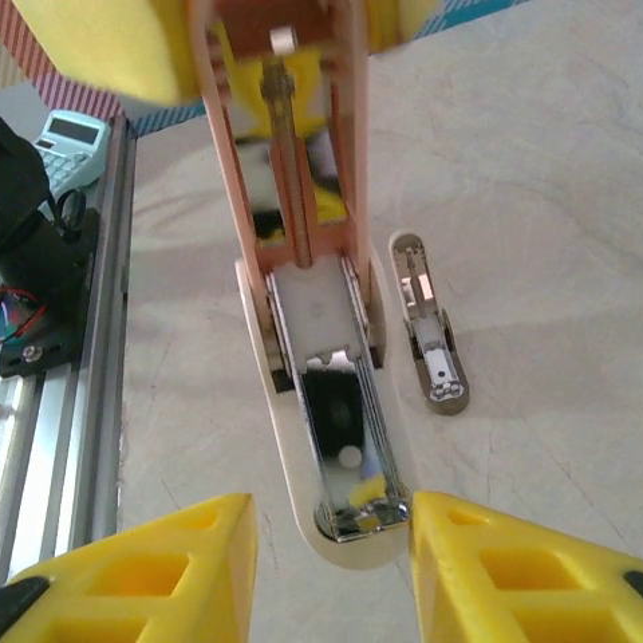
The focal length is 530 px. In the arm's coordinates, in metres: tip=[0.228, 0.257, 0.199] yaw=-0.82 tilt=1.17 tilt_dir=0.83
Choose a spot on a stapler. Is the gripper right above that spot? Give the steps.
Stapler: at (348, 442)
Where the gripper would land: (345, 549)
Offset right in the image ≈ 0.004 m
Offset up in the image ≈ 0.016 m
Image right, in the arm's axes = (cos(yaw), sin(yaw)) = (cos(-0.82), sin(-0.82)) = (0.682, -0.731)
Image up, in the arm's axes = (-sin(yaw), cos(yaw)) = (0.731, 0.682)
Move = offset right · image right + offset up · image up = 0.004 · (0.682, -0.731) + 0.016 · (0.731, 0.682) = (0.014, 0.008) m
Goal = tip + move = (0.228, 0.257) + (0.014, 0.008) = (0.242, 0.265) m
Length of the move = √(0.014² + 0.008²) = 0.016 m
Lined up (within 0.02 m)? 0.016 < 0.02, so yes
